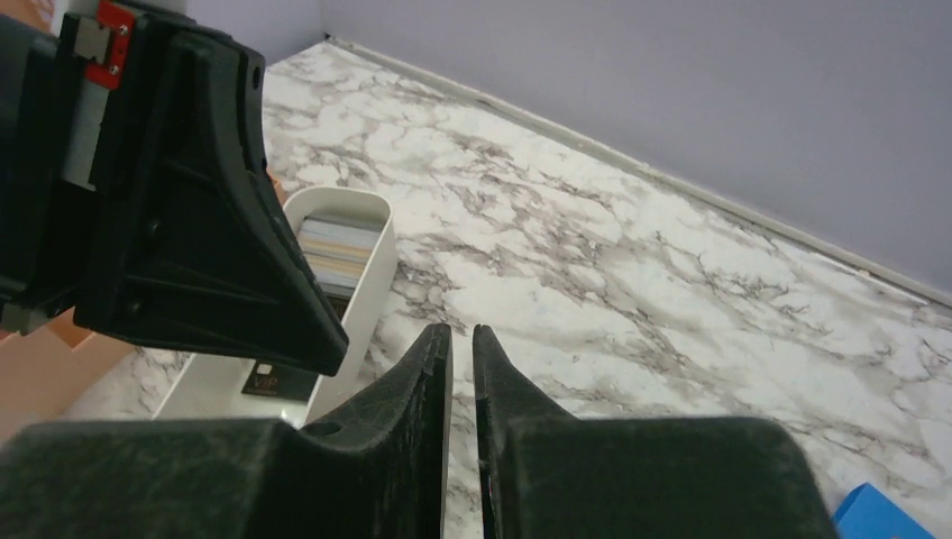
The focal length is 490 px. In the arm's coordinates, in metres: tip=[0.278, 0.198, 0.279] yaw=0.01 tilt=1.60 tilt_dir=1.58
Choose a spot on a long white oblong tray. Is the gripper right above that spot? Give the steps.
Long white oblong tray: at (207, 395)
Going straight down, the gripper lands: below the image
Offset right in the image ≈ -0.193 m
Offset up in the image ≈ 0.089 m
Image right, in the arm's axes = (cos(yaw), sin(yaw)) = (cos(0.01), sin(0.01)) = (1.000, 0.010)
Image up, in the arm's axes = (-sin(yaw), cos(yaw)) = (-0.010, 1.000)
Move = offset right × image right + offset up × image up = -0.193 × (1.000, 0.010) + 0.089 × (-0.010, 1.000) = (-0.194, 0.087) m
Target = tip + move = (0.278, 0.198) + (-0.194, 0.087) = (0.084, 0.285) m
Length of the move = √((-0.194)² + 0.087²) = 0.213 m
Lined up (within 0.02 m)? 0.213 ≥ 0.02, so no
